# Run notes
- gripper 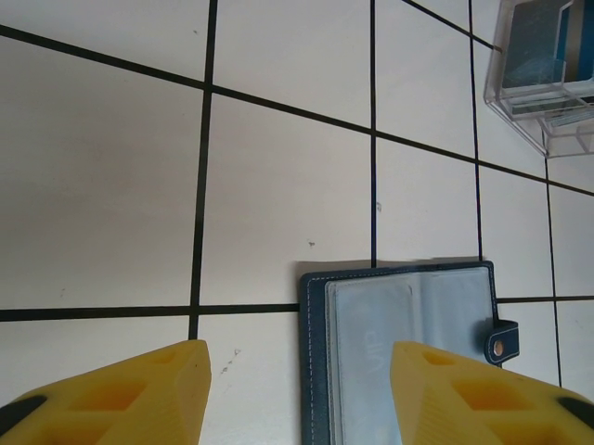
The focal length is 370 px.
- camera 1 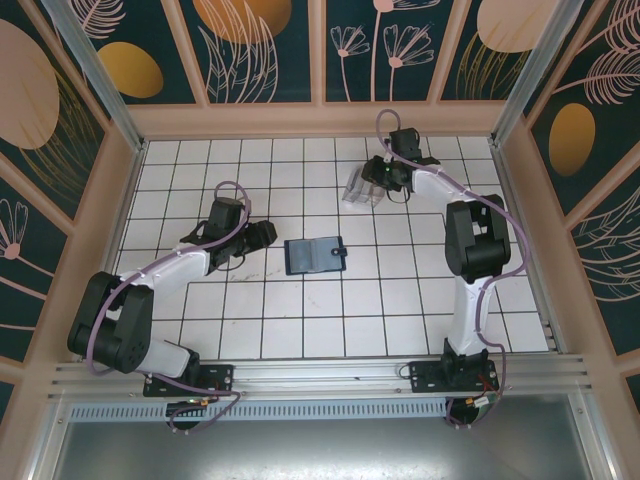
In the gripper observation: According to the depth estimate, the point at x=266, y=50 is nineteen centimetres from the camera.
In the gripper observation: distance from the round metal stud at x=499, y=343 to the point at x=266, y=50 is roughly twenty-two centimetres
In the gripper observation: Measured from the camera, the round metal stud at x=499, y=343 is twenty-three centimetres away.
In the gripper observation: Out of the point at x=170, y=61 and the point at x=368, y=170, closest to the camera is the point at x=170, y=61.
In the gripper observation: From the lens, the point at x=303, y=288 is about seventeen centimetres away.
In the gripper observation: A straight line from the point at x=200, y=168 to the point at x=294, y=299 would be eight centimetres long.
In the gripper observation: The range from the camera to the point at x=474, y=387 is seven centimetres.
